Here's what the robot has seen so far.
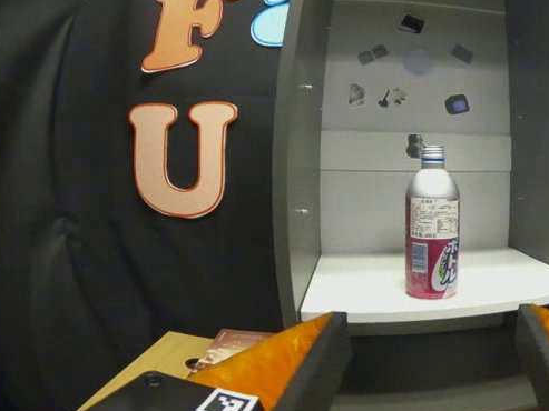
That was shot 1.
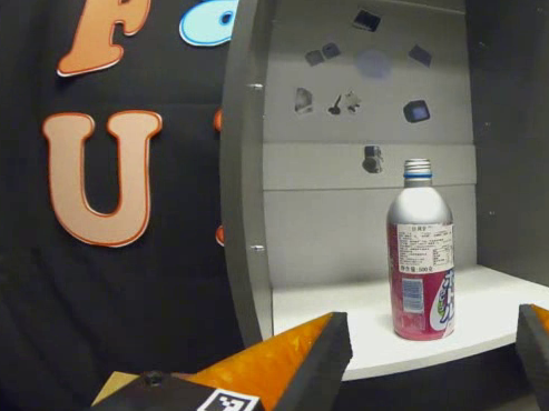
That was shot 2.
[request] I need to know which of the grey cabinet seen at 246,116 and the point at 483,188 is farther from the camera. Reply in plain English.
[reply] The point at 483,188 is more distant.
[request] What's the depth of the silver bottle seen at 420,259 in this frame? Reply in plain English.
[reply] 12.2 in or so.
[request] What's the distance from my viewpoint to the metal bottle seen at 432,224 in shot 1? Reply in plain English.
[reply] Its depth is about 14.7 in.
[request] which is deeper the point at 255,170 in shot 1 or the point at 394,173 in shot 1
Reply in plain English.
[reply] Probably the point at 255,170 in shot 1.
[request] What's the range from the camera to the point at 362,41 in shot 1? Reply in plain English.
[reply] It's 23.6 in away.
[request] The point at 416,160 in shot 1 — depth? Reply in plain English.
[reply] 23.9 in.
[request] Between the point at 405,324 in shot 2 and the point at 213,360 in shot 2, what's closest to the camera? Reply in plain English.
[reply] The point at 405,324 in shot 2 is nearer the lens.
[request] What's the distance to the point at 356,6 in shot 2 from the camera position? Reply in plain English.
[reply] It's roughly 20.9 in from the lens.
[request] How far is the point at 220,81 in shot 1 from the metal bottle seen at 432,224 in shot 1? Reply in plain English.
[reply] About 27.0 in apart.
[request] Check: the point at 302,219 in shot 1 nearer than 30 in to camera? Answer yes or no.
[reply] Yes
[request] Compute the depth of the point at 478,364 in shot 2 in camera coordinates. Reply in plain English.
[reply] It's roughly 19.8 in from the lens.
